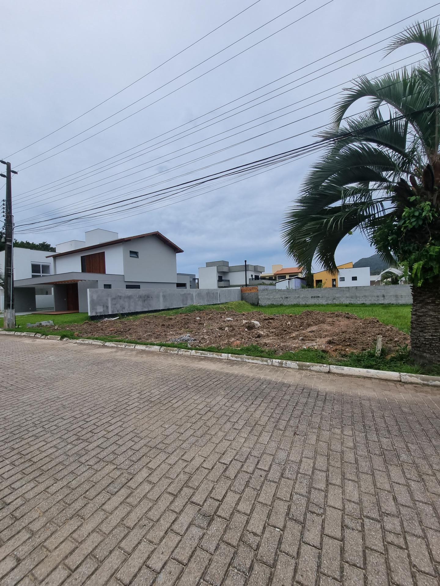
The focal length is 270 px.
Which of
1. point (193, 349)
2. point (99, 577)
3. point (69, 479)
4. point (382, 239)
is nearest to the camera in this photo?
point (99, 577)

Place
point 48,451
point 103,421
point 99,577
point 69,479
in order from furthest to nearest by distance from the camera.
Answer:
point 103,421
point 48,451
point 69,479
point 99,577

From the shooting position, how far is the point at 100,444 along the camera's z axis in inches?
122

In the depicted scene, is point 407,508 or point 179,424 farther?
point 179,424

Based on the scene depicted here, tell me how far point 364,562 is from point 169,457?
1.81 m

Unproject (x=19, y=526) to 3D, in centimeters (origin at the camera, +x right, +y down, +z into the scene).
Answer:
(-151, 175, 205)

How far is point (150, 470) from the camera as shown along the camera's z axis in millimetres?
2609

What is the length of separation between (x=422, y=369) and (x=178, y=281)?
28.8 m

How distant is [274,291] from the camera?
2366 cm

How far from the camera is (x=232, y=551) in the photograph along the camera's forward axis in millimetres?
1807

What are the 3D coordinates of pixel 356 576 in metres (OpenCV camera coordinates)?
(0.82, 1.71, 1.64)

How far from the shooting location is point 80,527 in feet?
6.64

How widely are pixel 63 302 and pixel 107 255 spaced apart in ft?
18.8

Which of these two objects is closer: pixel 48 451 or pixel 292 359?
pixel 48 451

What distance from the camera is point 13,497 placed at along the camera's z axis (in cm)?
233

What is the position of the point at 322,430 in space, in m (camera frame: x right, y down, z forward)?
(1.24, 1.67, 3.30)

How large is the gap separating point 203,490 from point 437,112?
699 cm

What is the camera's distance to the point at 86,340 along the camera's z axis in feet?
31.8

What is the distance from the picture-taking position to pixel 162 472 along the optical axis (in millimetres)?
2588

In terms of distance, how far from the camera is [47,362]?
7.00 meters

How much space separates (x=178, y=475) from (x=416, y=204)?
5.74 meters

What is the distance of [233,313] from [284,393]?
517 inches
